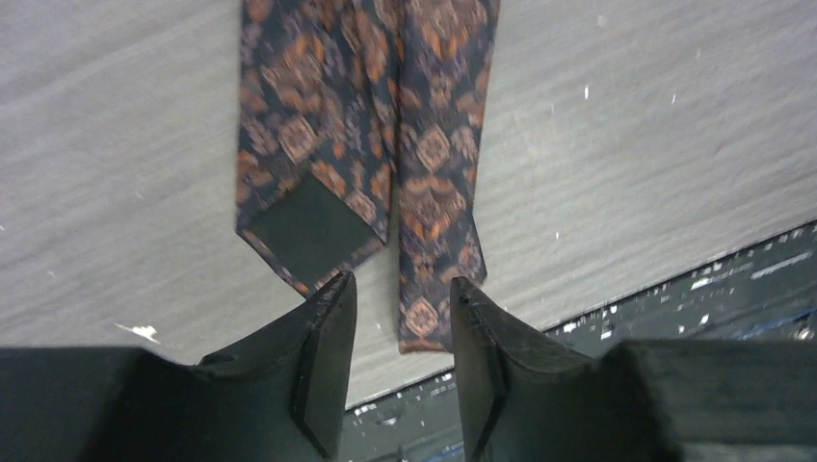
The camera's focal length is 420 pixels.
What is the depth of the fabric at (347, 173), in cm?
20.8
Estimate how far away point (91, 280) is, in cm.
21.4
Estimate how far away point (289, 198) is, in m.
0.209
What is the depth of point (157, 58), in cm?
18.3
